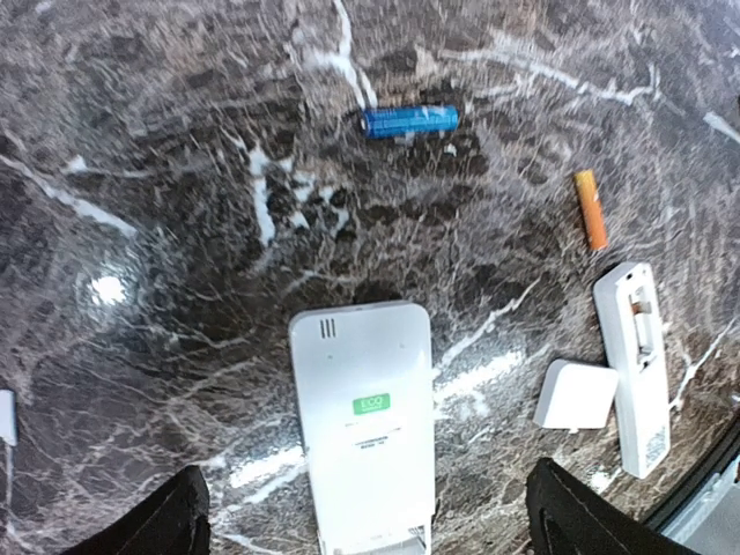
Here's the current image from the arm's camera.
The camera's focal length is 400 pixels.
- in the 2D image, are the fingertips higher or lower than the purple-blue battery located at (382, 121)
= lower
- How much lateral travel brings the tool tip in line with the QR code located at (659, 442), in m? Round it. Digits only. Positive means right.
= 0.20
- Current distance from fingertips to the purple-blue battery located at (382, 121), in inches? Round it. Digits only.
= 5
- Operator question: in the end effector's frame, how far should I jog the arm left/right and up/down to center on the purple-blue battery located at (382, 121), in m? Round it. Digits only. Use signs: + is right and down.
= 0.01, -0.08
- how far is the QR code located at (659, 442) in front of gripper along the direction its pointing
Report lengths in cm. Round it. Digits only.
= 8
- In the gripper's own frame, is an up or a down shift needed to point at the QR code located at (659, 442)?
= down
